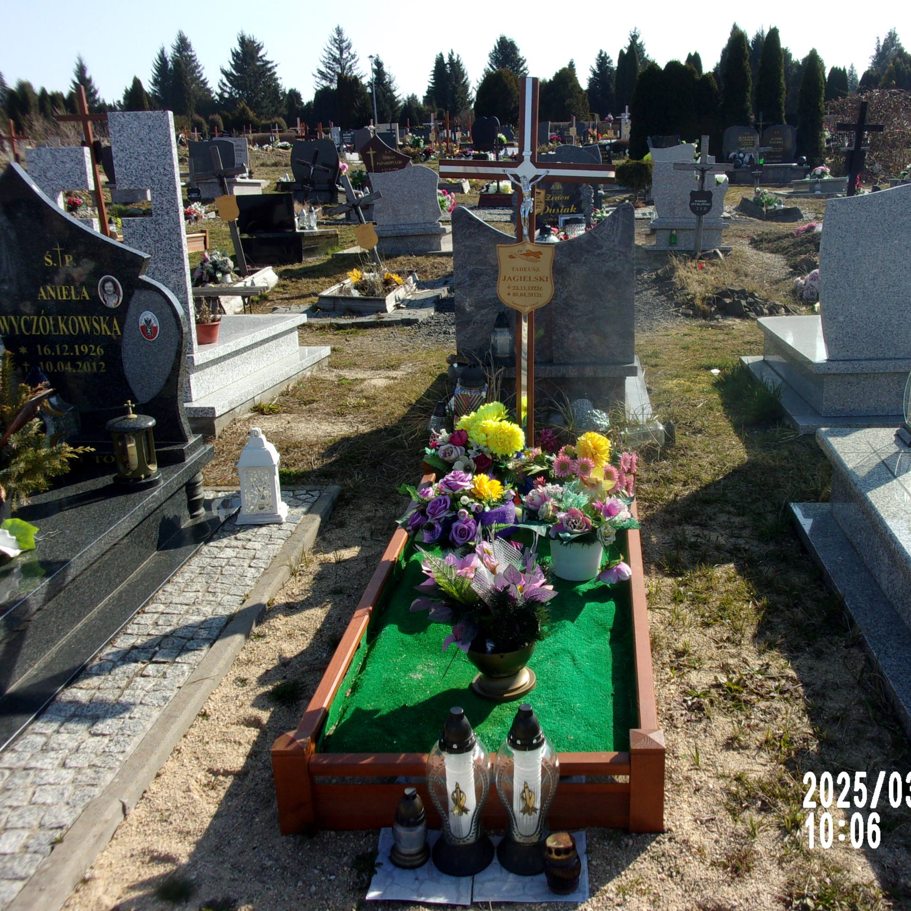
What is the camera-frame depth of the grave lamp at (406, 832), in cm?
201.5
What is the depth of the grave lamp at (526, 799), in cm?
214.5
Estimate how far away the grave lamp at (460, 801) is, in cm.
214.2
